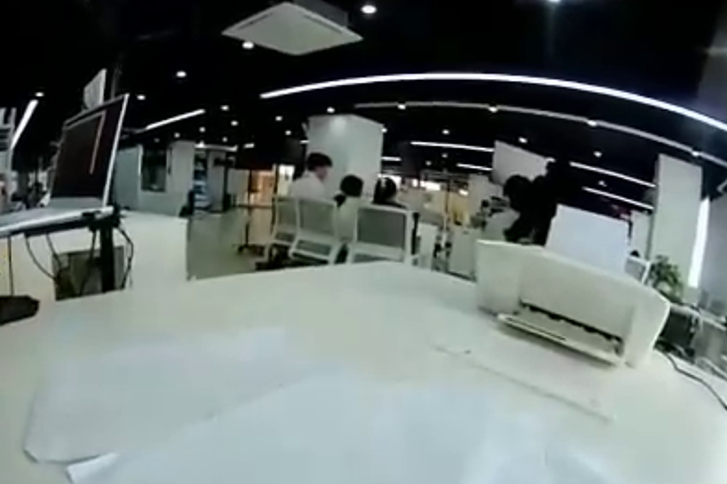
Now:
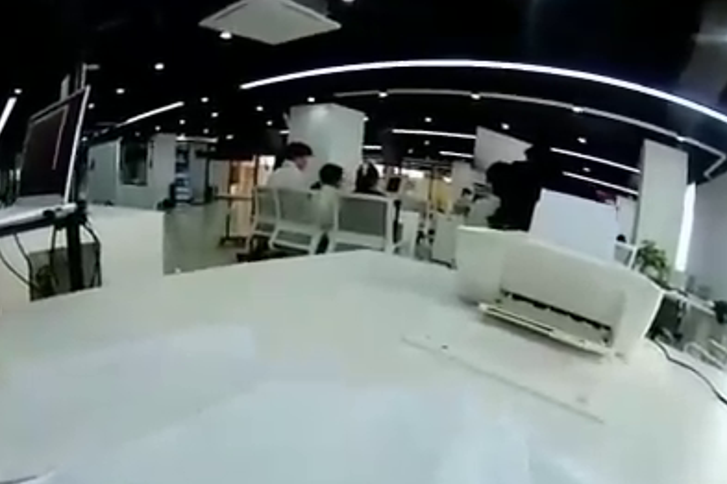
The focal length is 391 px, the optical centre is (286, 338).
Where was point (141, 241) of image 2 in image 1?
[167, 246]
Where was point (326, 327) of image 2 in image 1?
[355, 333]
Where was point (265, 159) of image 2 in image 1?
[285, 169]
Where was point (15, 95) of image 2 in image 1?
[37, 98]
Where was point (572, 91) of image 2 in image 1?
[587, 105]
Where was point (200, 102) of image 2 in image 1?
[220, 110]
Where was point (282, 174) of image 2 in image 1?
[302, 184]
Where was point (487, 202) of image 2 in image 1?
[504, 216]
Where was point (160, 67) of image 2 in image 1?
[182, 75]
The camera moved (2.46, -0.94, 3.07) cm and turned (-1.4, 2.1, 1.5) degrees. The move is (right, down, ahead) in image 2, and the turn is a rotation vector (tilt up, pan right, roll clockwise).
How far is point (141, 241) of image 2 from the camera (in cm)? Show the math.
Match in image 1: (167, 246)
Lens distortion: too large to triangulate
Estimated depth ≈ 200.2 cm
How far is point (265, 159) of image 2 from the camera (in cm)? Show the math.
Match in image 1: (285, 169)
Lens distortion: too large to triangulate
Estimated depth ≈ 475.7 cm
